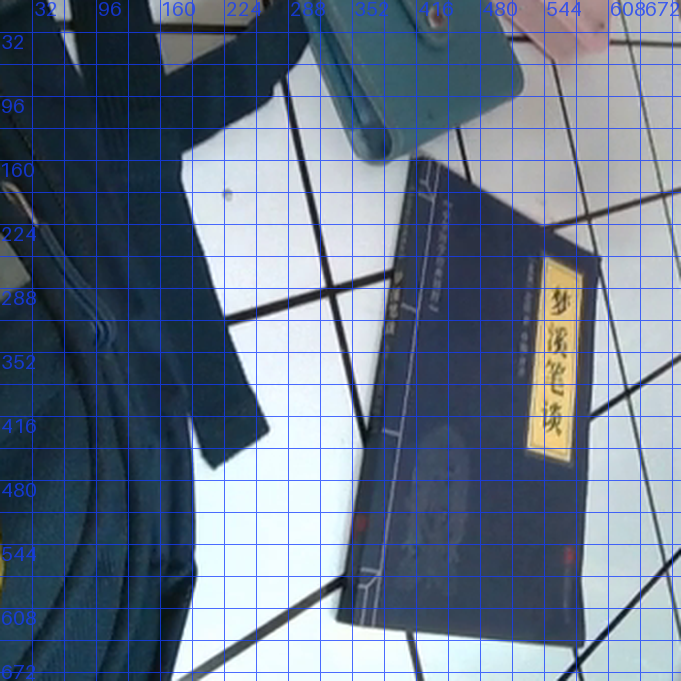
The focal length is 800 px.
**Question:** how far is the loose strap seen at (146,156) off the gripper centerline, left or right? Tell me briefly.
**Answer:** Should be 6.5 cm to the left.

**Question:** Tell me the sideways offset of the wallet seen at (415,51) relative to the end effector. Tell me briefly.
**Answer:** Best guess: 2.2 cm to the right.

